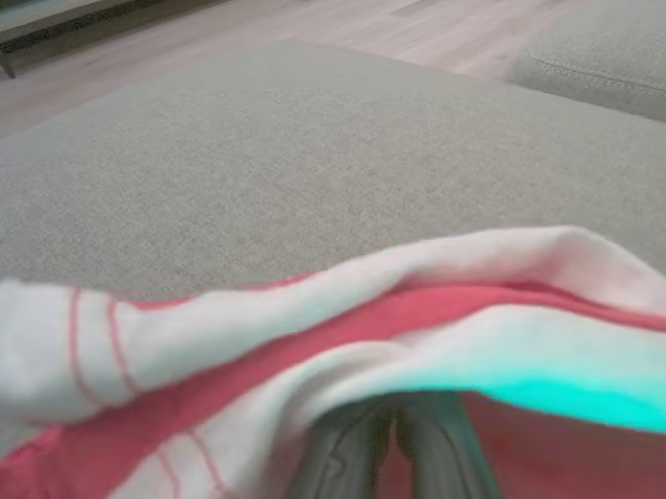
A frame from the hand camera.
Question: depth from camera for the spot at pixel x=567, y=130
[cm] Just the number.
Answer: 27.8

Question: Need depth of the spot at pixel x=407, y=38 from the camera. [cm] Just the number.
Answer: 155.1

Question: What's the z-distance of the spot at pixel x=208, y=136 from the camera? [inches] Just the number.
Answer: 12.9

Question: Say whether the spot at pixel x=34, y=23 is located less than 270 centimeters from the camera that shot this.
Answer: yes

